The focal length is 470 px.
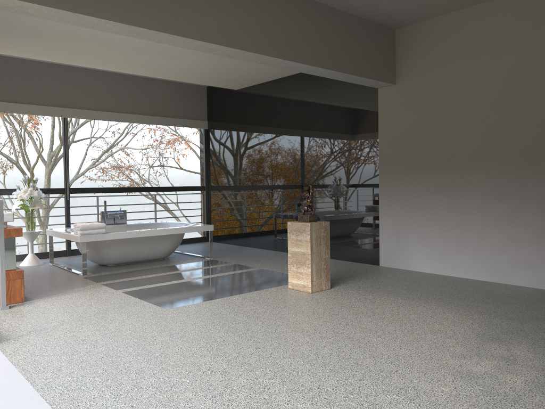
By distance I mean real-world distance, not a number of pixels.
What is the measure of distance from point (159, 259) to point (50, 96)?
9.94 feet

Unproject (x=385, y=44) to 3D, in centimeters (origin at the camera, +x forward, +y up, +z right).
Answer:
(577, 190, 138)

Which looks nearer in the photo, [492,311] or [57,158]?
[492,311]

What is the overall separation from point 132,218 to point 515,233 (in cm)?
721

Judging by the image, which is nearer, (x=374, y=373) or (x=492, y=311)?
(x=374, y=373)

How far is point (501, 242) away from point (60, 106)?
21.2 ft

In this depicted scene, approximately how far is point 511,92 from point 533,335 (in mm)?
2672

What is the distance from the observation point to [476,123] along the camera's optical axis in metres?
5.17

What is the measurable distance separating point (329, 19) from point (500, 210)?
108 inches

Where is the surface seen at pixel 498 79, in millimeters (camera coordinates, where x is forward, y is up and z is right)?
(4974, 1266, 2387)

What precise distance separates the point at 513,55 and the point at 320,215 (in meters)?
3.25

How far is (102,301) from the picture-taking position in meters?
4.48

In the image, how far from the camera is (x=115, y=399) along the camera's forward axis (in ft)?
7.85

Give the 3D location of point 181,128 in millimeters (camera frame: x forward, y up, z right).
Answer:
(10955, 1663, -2119)

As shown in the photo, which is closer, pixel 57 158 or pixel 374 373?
pixel 374 373

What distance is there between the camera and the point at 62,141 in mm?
18493

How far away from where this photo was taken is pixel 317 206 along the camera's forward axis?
6999mm

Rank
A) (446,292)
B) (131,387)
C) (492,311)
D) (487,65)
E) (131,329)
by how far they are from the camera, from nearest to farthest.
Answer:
1. (131,387)
2. (131,329)
3. (492,311)
4. (446,292)
5. (487,65)

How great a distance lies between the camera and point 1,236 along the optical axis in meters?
4.22

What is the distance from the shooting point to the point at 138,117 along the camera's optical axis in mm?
8166

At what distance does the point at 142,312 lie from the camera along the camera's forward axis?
4060 mm

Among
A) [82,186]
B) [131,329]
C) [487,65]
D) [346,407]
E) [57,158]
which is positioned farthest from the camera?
[57,158]

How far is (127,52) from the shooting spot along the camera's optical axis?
598 centimetres
